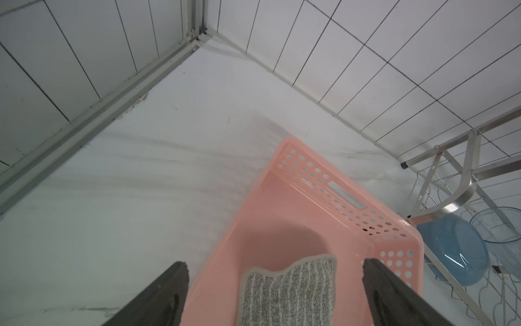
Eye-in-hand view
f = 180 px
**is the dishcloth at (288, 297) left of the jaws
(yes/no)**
no

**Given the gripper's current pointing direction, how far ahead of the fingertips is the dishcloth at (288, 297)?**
73 mm

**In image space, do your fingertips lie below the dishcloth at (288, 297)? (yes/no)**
no

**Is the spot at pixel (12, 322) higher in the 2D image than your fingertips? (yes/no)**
no

